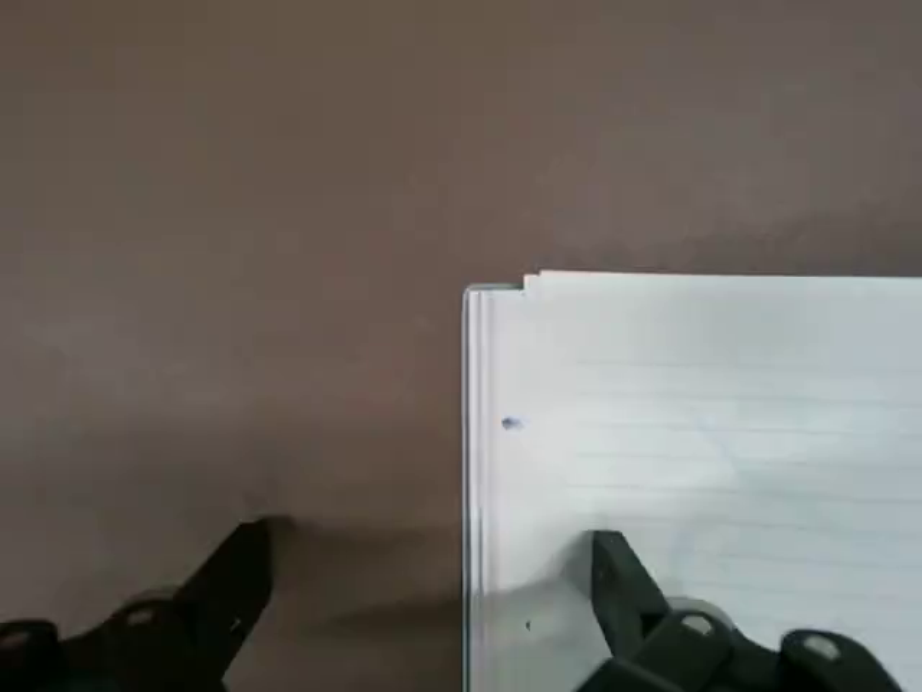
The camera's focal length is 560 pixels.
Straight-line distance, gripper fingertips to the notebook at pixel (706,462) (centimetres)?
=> around 7.5 cm
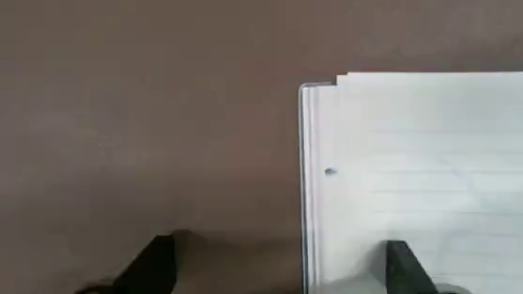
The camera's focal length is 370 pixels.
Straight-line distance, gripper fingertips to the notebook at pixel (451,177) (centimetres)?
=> around 7.4 cm
